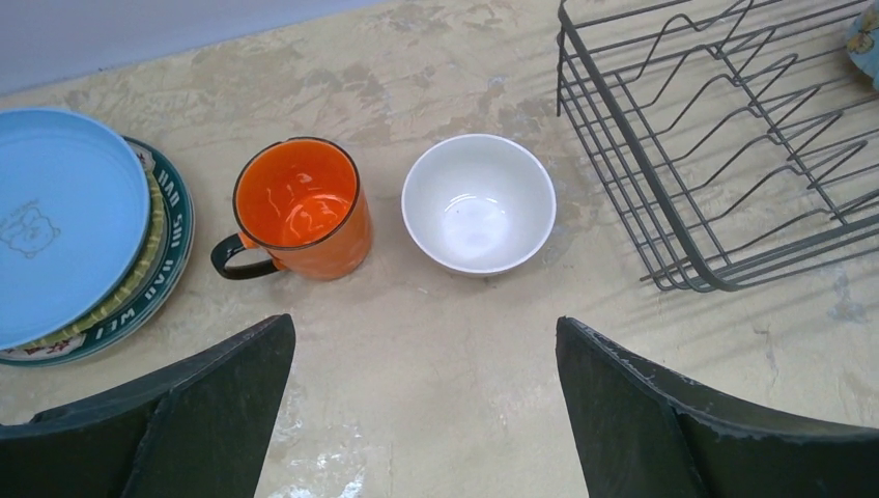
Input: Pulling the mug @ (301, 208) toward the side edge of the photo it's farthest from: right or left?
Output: right
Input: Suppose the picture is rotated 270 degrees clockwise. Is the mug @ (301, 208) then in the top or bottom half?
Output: bottom
